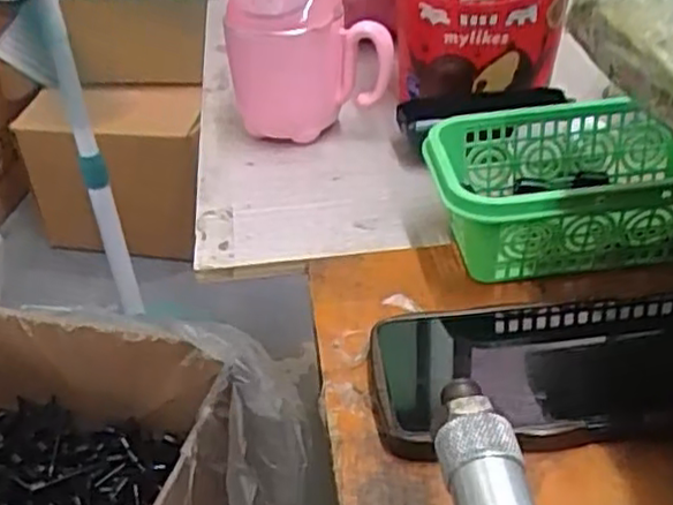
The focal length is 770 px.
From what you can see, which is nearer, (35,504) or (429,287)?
(429,287)

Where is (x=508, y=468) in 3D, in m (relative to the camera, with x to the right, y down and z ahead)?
(0.048, 0.060, 0.214)

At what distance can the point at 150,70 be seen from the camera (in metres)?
1.597

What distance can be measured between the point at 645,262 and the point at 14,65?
1981mm

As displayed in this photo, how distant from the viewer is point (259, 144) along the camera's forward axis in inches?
21.46

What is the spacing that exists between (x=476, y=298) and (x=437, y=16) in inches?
8.53

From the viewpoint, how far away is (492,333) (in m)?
0.407

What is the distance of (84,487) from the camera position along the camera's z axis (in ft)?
2.623

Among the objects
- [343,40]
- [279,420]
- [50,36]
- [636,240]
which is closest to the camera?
[636,240]

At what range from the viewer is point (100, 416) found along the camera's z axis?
0.887 metres

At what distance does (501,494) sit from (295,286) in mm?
1287

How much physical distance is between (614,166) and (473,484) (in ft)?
0.933

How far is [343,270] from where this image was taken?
16.39 inches

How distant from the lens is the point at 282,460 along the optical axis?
61.4cm

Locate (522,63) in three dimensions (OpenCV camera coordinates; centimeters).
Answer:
(12.1, -12.2, 52.2)

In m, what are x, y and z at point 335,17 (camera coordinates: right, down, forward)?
(-0.001, -0.147, 0.496)

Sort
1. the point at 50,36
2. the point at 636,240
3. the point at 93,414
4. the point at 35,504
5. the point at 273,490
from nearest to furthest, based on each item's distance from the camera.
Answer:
the point at 636,240 → the point at 273,490 → the point at 35,504 → the point at 93,414 → the point at 50,36

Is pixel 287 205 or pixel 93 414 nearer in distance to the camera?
pixel 287 205

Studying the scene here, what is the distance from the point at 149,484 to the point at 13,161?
124.9 cm

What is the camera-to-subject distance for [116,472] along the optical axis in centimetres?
81.7

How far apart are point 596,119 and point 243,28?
22.3 cm

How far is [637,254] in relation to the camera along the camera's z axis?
39.6 centimetres

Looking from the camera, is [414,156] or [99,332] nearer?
[414,156]
